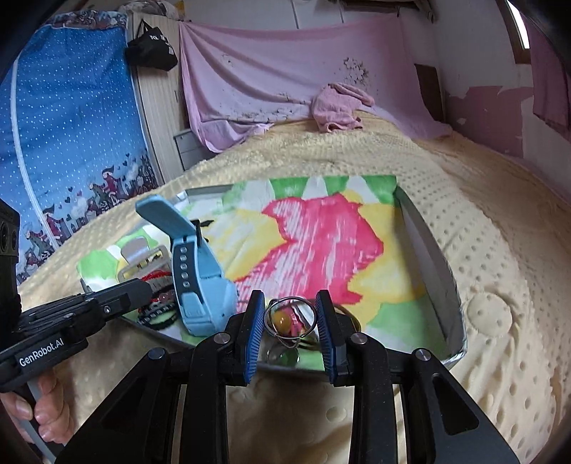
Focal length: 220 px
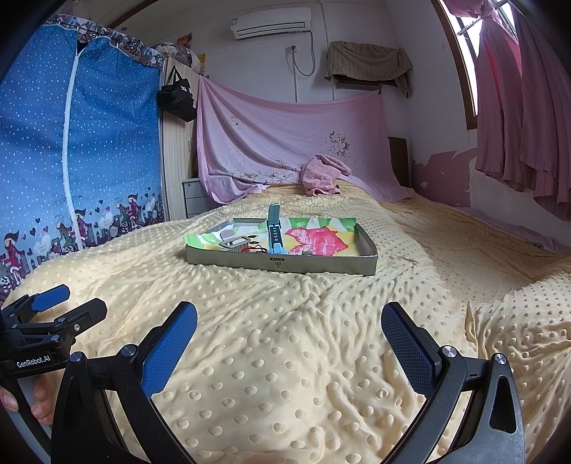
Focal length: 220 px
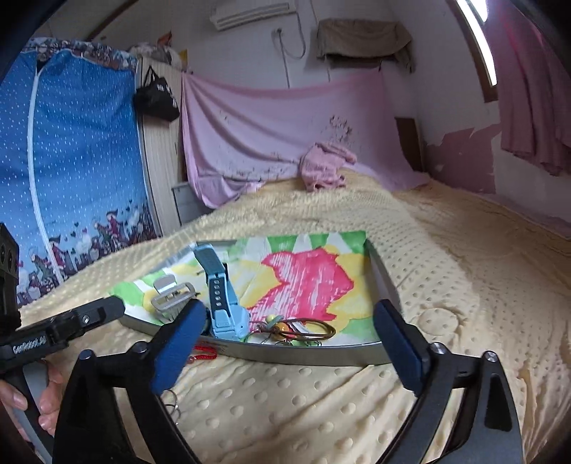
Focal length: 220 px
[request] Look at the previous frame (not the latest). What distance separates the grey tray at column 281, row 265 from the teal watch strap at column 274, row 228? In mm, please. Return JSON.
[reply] {"answer_mm": 69}
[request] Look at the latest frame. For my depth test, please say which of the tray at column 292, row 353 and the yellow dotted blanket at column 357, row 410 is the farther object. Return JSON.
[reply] {"answer": "tray"}
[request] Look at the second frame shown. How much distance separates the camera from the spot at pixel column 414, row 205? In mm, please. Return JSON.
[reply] {"answer_mm": 1253}
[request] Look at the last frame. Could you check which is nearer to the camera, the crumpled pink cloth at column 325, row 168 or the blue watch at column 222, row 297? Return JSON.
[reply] {"answer": "blue watch"}
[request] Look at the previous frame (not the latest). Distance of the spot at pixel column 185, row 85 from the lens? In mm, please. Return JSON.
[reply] {"answer_mm": 1138}
